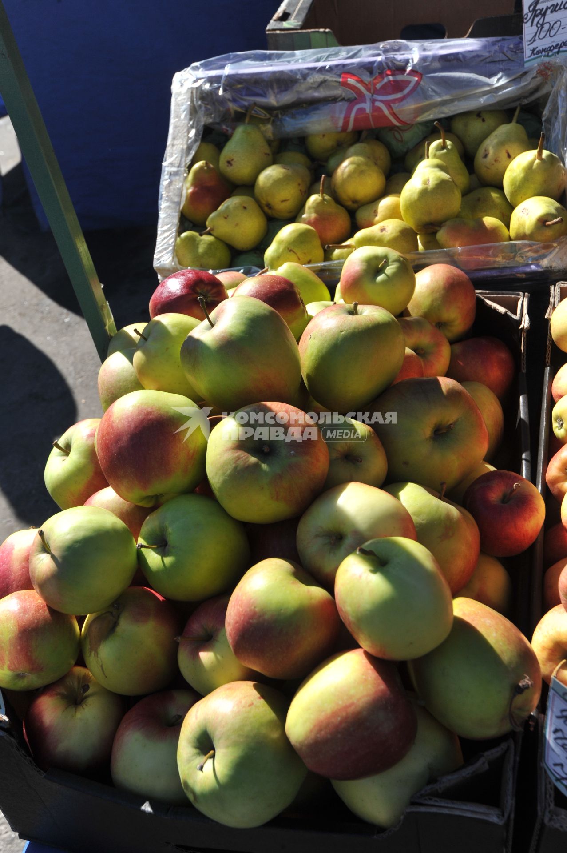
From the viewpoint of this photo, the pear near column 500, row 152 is 949 millimetres away.
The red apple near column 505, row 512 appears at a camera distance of 606 millimetres.
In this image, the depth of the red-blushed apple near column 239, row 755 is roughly 500 millimetres.
